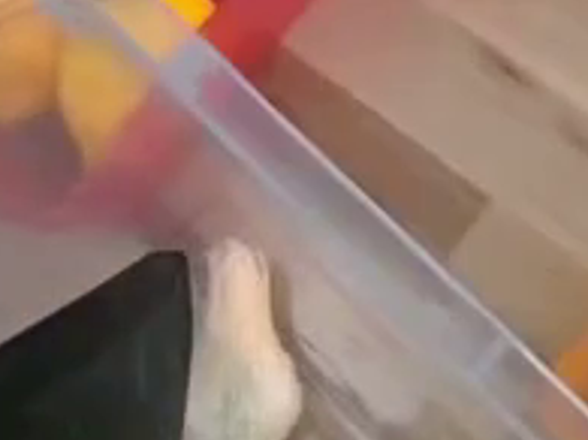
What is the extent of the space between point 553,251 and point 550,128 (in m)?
0.043

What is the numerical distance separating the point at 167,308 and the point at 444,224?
0.814 feet

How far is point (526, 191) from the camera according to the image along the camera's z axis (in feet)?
1.079

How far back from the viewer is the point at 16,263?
14.39 inches

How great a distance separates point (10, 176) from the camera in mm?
359

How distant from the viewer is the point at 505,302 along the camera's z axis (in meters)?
0.324

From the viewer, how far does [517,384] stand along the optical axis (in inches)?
7.05

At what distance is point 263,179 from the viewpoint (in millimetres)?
197

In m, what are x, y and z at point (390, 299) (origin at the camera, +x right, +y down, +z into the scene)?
(0.019, 0.015, 0.188)

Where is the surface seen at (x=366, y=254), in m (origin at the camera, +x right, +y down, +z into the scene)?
(0.014, 0.006, 0.189)

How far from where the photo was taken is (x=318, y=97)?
35.1 cm

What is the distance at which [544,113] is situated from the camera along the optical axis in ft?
1.089

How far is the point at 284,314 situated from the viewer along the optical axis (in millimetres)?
341

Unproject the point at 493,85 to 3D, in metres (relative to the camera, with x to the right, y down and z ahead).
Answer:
(0.070, -0.047, 0.337)
